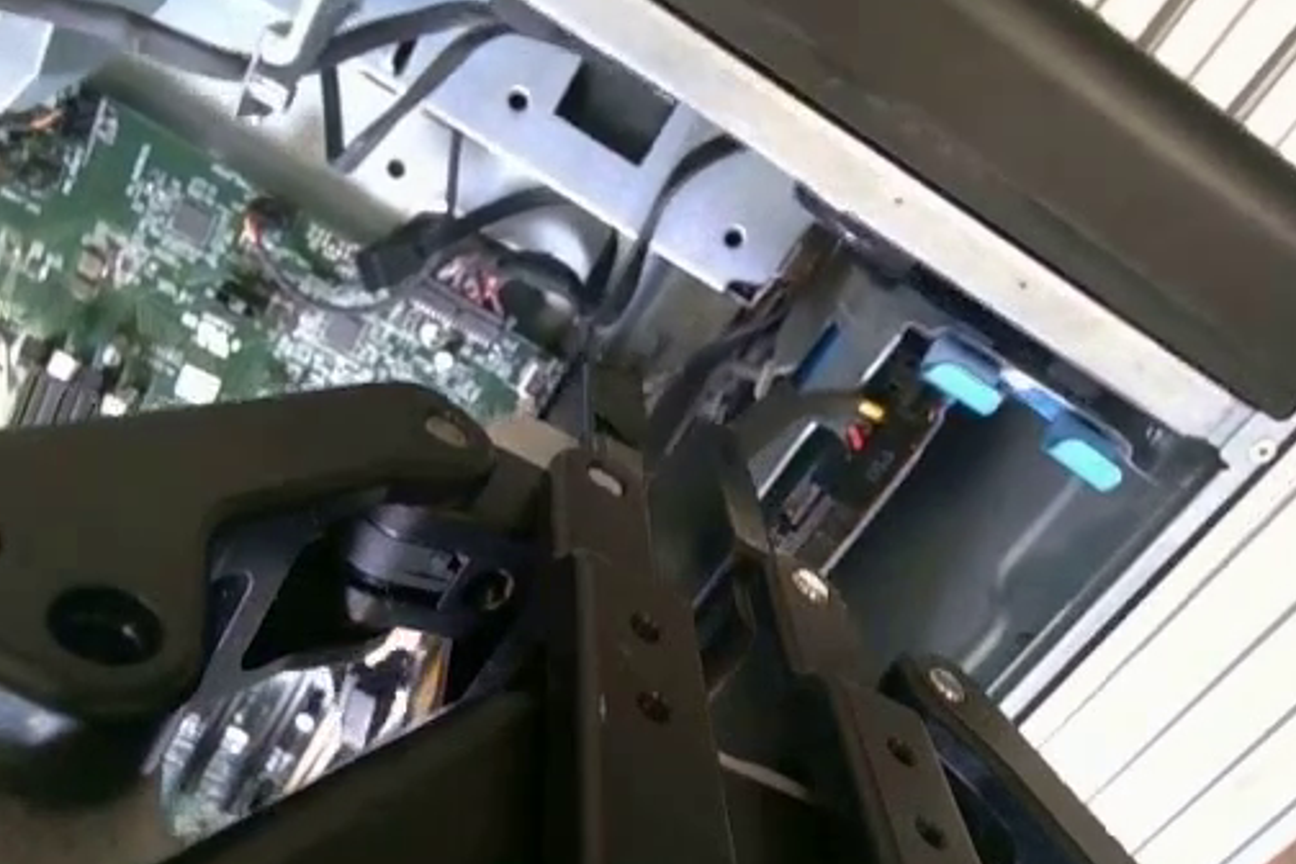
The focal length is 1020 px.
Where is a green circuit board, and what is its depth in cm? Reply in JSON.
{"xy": [93, 222], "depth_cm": 33.0}
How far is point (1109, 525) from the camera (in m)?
0.227
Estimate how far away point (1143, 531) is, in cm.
21.3
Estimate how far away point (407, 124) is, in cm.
32.7
